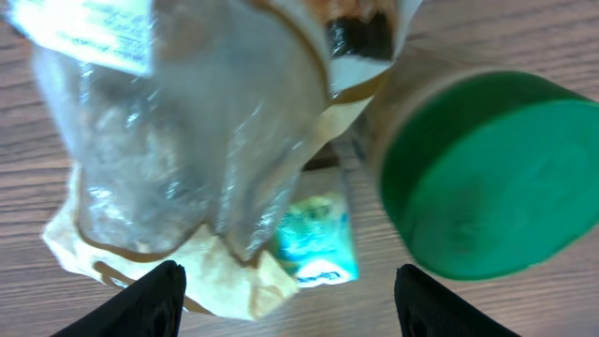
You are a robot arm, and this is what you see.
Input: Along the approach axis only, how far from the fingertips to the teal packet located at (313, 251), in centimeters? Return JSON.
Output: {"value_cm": 6.3}
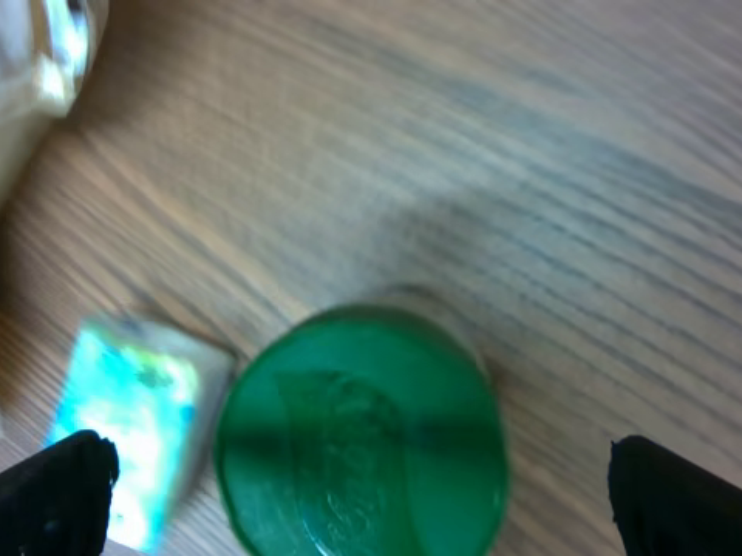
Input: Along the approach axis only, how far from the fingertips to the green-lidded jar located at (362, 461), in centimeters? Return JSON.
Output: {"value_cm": 1.0}
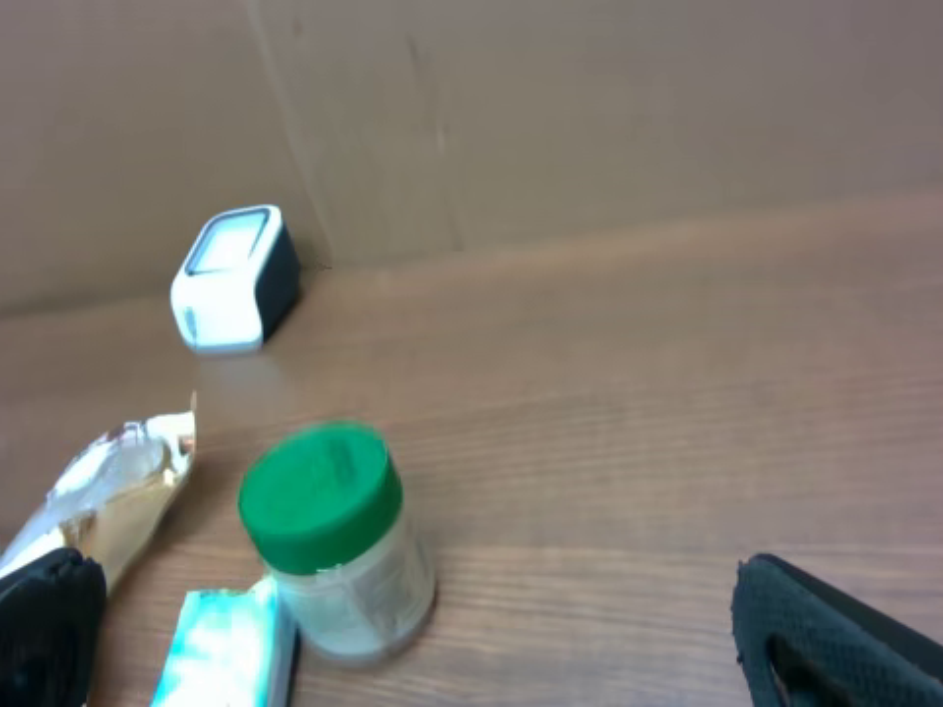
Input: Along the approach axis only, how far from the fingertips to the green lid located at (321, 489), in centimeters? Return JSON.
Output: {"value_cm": 13.5}
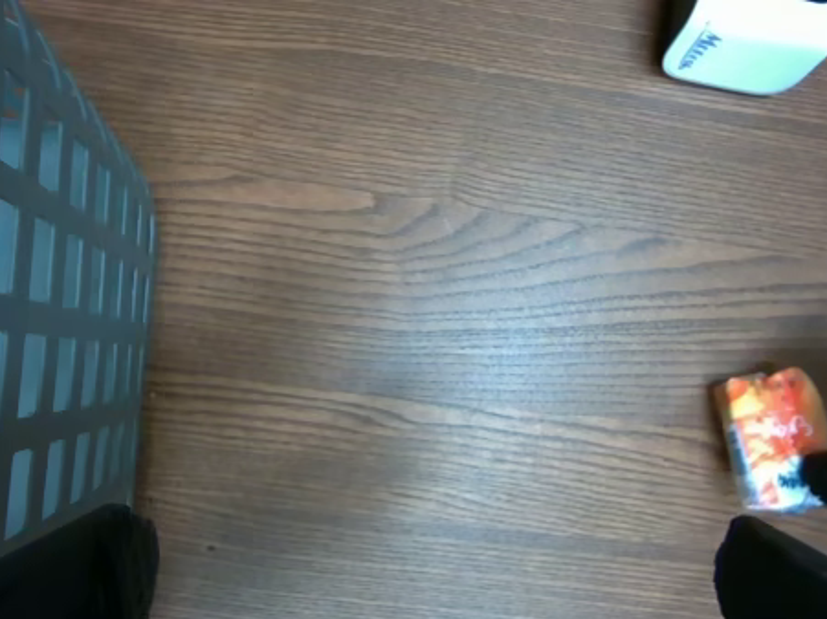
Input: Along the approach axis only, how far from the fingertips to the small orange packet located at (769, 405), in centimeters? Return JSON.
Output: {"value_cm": 22.4}
